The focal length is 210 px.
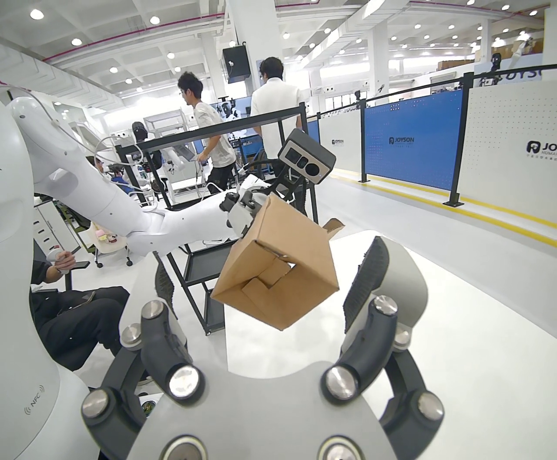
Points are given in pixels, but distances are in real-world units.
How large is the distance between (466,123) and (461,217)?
67.2 cm

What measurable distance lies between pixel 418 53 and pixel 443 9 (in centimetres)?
102.3

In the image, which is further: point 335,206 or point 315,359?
point 335,206

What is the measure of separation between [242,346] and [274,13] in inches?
160.13

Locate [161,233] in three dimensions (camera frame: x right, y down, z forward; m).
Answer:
(-0.246, 0.019, 0.446)

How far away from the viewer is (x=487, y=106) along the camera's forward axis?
129.2 centimetres

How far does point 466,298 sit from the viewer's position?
44.9 centimetres

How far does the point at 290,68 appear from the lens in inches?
218.94

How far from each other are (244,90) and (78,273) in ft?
10.726

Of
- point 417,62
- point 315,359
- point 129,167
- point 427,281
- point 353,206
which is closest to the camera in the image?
point 315,359

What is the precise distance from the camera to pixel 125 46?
12.274ft

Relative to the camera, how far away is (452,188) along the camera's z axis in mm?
1597

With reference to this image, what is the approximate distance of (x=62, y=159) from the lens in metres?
0.323

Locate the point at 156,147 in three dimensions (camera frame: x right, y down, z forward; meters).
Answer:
(-0.475, -0.304, 0.817)

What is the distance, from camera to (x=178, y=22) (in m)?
3.766

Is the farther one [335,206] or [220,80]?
[220,80]

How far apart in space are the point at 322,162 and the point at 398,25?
7.279 metres

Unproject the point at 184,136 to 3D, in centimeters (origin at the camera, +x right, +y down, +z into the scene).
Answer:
(-36.2, -34.5, 81.6)

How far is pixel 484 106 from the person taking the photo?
1.307 meters

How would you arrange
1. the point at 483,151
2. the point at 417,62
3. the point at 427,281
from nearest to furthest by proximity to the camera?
the point at 427,281 → the point at 483,151 → the point at 417,62

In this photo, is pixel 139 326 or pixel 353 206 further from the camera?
pixel 353 206

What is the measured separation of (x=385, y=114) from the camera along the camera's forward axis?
2034 millimetres

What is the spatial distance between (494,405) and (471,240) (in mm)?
1317
